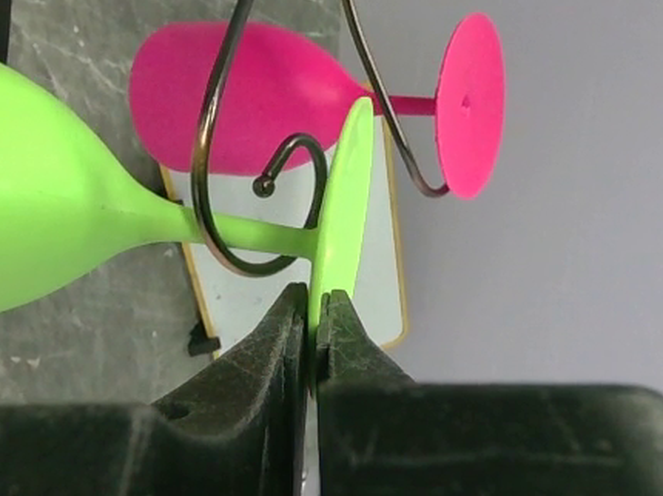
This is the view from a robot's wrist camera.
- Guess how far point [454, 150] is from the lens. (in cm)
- 24.2 centimeters or so.
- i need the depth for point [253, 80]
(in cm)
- Point [253, 80] sits about 27.2 centimeters away.
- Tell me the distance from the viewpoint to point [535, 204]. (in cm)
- Point [535, 204] sits about 61.0 centimeters away.
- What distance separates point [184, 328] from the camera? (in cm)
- I'd say 59.9 centimeters.
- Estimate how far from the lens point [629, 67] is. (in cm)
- Depth: 53.9 centimeters.
